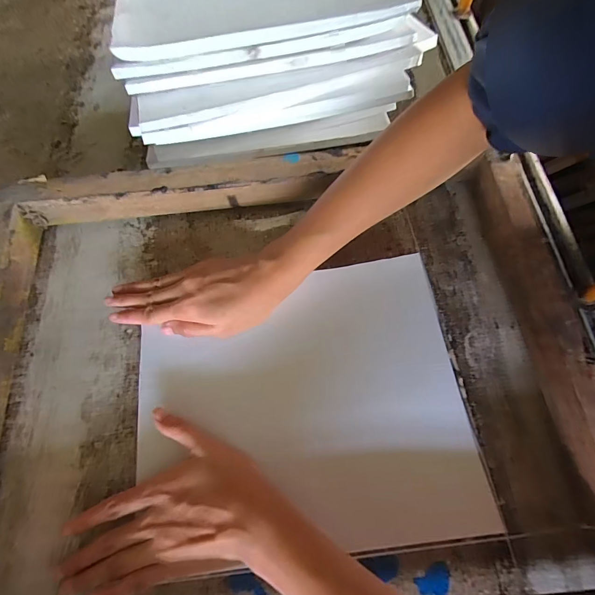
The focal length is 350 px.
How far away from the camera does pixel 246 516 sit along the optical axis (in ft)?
0.758

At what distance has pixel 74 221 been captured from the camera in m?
0.370

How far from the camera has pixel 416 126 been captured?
0.262 m

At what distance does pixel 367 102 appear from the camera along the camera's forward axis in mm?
363

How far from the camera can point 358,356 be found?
30.5 cm

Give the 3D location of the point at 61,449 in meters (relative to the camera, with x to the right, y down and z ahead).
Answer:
(-0.201, 0.130, 0.300)

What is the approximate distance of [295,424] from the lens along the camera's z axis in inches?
11.44

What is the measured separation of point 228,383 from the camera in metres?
0.298

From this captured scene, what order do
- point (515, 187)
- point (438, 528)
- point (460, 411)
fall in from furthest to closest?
point (515, 187)
point (460, 411)
point (438, 528)

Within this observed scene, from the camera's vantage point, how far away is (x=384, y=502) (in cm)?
26.6

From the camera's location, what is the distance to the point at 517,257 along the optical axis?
302mm

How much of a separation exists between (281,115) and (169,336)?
0.803ft

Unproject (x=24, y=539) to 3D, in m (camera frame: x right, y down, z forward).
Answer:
(-0.214, 0.190, 0.276)

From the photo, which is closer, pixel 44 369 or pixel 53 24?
pixel 44 369

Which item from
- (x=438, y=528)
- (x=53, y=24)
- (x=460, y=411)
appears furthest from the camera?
(x=53, y=24)

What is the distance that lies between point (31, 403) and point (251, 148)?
33.1 cm

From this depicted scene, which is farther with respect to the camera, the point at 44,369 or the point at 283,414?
the point at 44,369

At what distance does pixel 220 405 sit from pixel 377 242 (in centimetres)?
21.9

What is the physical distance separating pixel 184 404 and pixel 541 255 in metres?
0.324

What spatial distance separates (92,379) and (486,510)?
13.48 inches

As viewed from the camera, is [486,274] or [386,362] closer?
[386,362]

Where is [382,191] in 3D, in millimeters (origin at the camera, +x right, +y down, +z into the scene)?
(67, -84, 277)

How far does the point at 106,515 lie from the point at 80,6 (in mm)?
692
